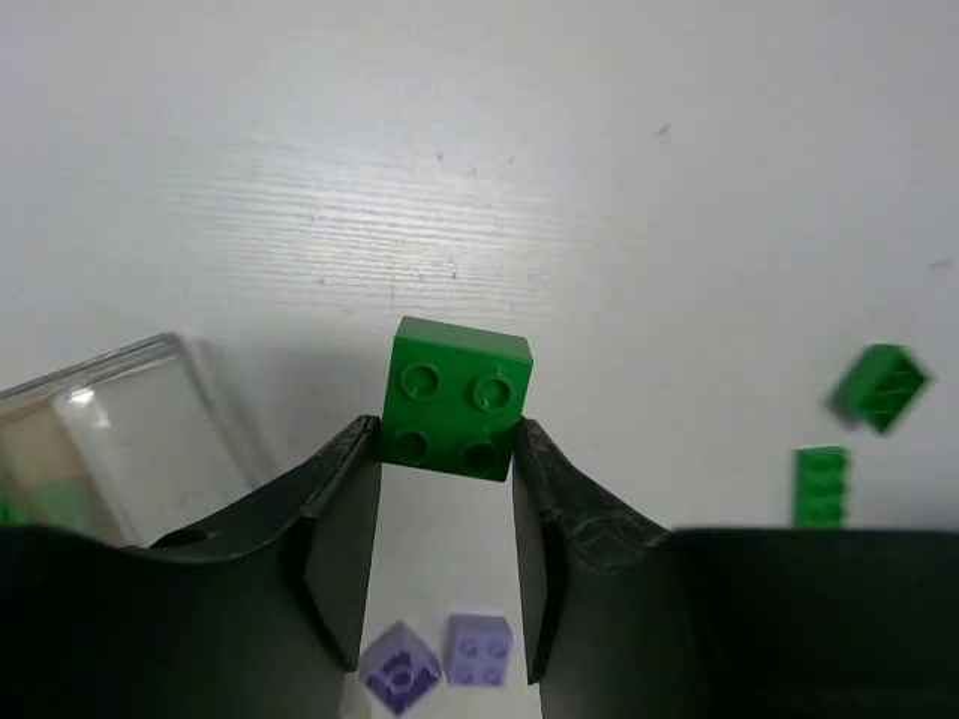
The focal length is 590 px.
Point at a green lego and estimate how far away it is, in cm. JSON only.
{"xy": [457, 382], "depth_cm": 13.2}
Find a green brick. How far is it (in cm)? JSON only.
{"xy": [820, 465], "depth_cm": 35.9}
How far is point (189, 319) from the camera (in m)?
0.285
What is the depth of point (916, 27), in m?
0.344
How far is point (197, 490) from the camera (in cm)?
29.6
